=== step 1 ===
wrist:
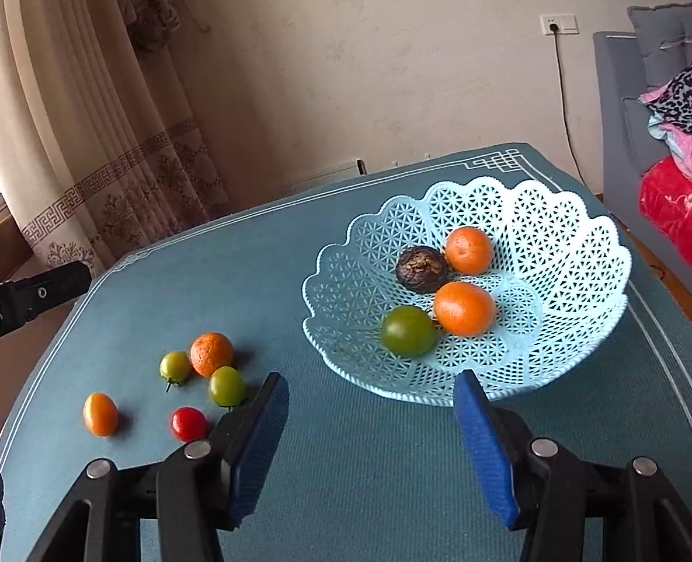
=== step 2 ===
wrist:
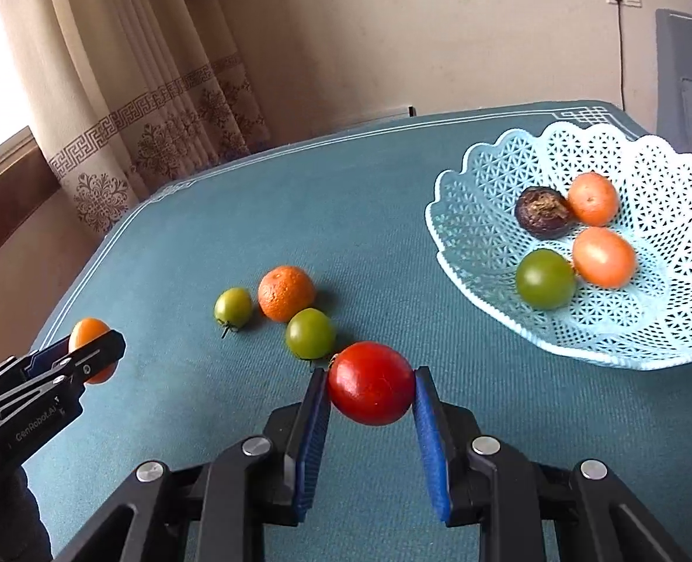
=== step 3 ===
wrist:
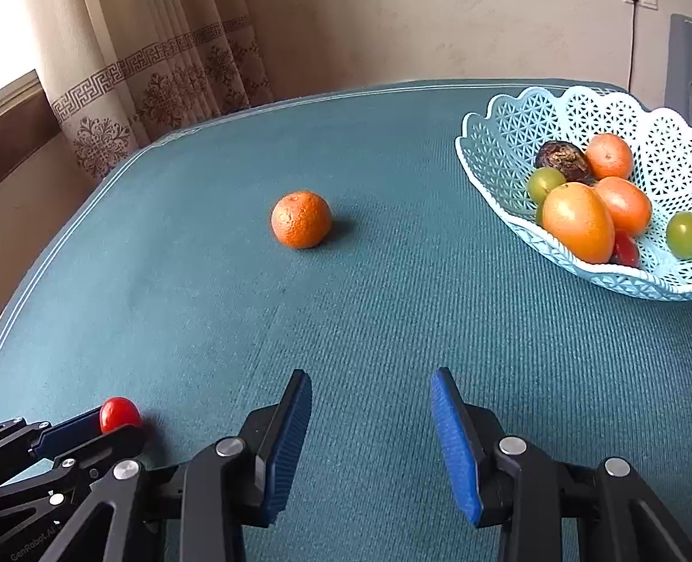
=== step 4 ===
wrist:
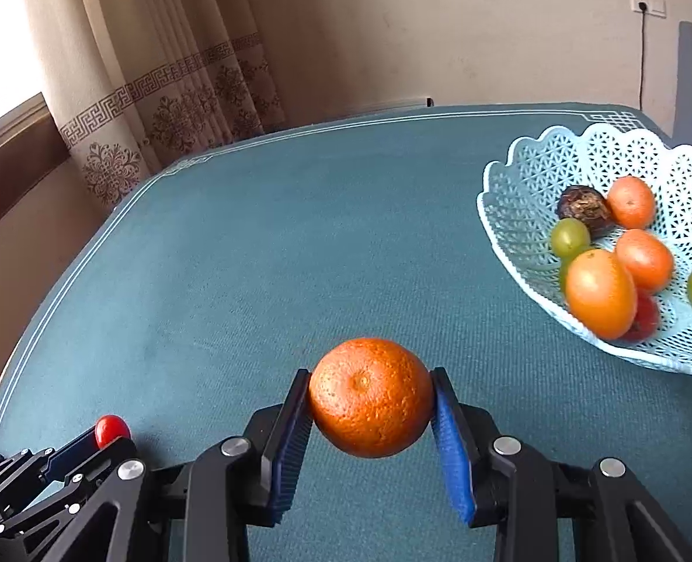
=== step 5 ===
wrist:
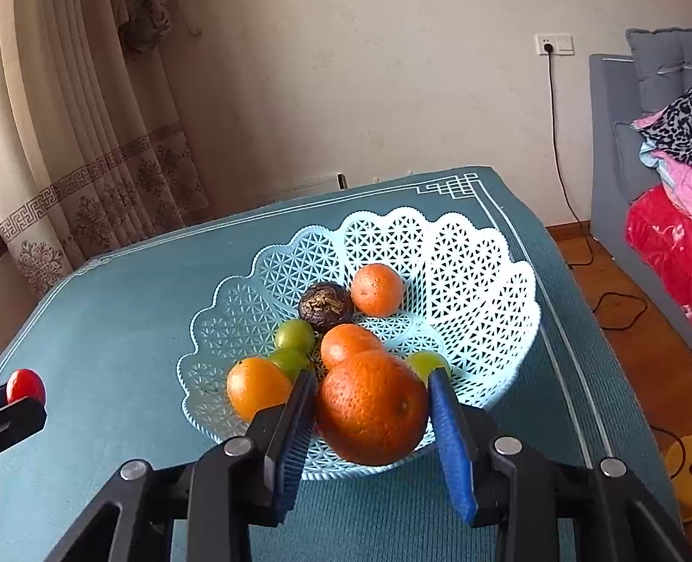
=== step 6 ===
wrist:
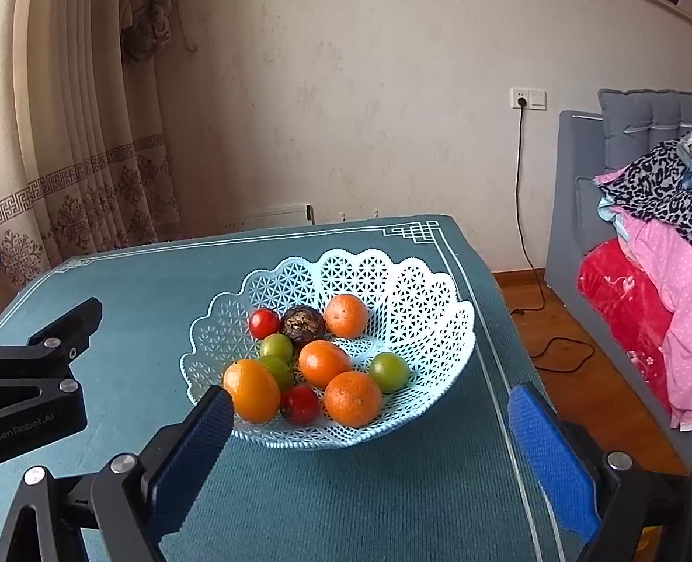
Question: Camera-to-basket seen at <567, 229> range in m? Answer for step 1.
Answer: roughly 0.233 m

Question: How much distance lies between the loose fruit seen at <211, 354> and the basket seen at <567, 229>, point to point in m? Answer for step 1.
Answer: roughly 0.298 m

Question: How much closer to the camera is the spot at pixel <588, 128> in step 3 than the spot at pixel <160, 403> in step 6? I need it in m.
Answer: 0.049 m

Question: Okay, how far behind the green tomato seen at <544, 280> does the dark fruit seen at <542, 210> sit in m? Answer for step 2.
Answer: roughly 0.040 m

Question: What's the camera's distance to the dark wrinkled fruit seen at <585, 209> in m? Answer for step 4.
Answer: roughly 0.196 m

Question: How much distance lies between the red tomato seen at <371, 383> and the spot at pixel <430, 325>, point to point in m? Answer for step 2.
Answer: roughly 0.113 m

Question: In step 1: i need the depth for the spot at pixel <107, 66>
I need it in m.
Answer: roughly 0.777 m

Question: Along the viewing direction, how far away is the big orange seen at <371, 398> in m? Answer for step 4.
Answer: roughly 0.100 m

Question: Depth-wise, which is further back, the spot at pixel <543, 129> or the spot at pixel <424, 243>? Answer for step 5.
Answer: the spot at pixel <543, 129>

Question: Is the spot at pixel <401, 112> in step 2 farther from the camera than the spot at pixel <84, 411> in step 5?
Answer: yes

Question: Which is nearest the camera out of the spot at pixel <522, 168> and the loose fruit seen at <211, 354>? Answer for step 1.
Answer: the loose fruit seen at <211, 354>

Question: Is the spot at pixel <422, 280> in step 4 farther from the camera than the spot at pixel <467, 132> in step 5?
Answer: no

